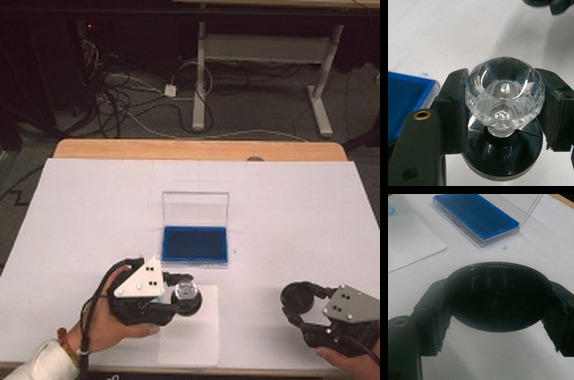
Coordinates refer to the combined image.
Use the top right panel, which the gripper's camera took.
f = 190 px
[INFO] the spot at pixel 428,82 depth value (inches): 10
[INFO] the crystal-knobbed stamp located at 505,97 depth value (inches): 3
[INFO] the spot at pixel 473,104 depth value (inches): 3
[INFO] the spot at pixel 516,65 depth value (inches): 4
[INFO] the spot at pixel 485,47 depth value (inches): 12
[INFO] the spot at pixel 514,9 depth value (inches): 14
